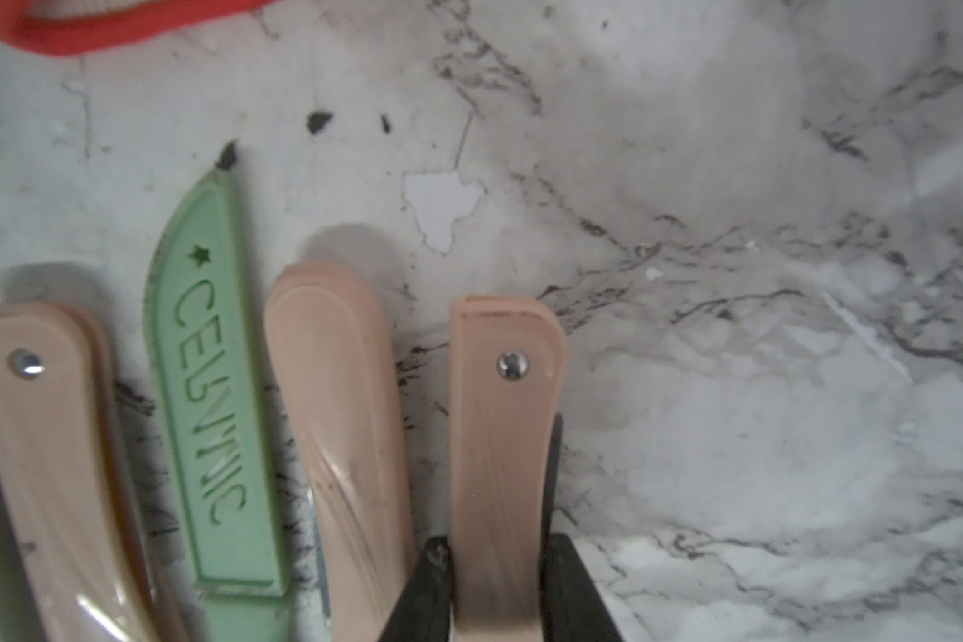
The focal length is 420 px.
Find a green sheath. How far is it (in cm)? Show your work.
Position in the image: (199, 323)
Opposite edges: (163, 434), (264, 421)
Apparent size = sqrt((264 - 163)^2 + (434 - 421)^2) = 102 px
Physical size ≈ 2.0 cm
Distance from the camera = focal length * physical size / apparent size = 420 * 2.0 / 102 = 8.2 cm
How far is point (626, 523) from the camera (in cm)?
10.2
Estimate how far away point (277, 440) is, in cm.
9.2
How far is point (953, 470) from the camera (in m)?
0.106
